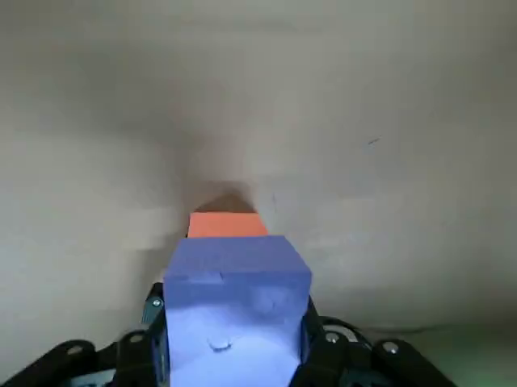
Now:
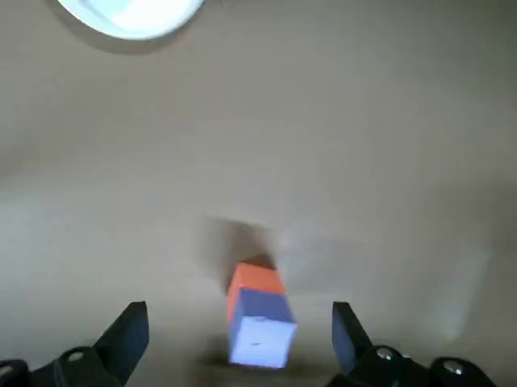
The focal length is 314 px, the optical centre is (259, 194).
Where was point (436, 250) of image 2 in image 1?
[498, 132]
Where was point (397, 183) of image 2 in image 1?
[414, 30]
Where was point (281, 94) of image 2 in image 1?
out of view
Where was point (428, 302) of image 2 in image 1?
[501, 219]
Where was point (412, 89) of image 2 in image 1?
out of view
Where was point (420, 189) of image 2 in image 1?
[453, 32]
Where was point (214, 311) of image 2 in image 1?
hidden
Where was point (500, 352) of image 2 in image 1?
out of view
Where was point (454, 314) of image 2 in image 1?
out of view
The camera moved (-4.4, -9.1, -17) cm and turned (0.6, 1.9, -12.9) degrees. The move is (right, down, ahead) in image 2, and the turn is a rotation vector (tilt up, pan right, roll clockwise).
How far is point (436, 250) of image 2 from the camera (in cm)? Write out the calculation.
In image 1: (498, 132)
Lens distortion: small
With the camera's turn undone = (498, 132) rotated by (-0.6, -1.9, 12.9) degrees = (489, 189)
Shift in y = 189 − 250 = -61 px
Pixels from centre = 189 − 194 = -5 px
Depth = (focal length × move down − pixels from centre × move ahead) ÷ shift = (314 × (-9.1) − (-5) × (-17)) ÷ (-61) = (-2857.4 − 85) ÷ (-61) = -2942.4 ÷ (-61) = 48.2 cm
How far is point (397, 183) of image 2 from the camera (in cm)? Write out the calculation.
In image 1: (414, 30)
Lens distortion: small
With the camera's turn undone = (414, 30) rotated by (-0.6, -1.9, 12.9) degrees = (432, 74)
Shift in y = 74 − 183 = -109 px
Pixels from centre = 74 − 194 = -120 px
Depth = (focal length × move down − pixels from centre × move ahead) ÷ shift = (314 × (-9.1) − (-120) × (-17)) ÷ (-109) = (-2857.4 − 2040) ÷ (-109) = -4897.4 ÷ (-109) = 44.9 cm
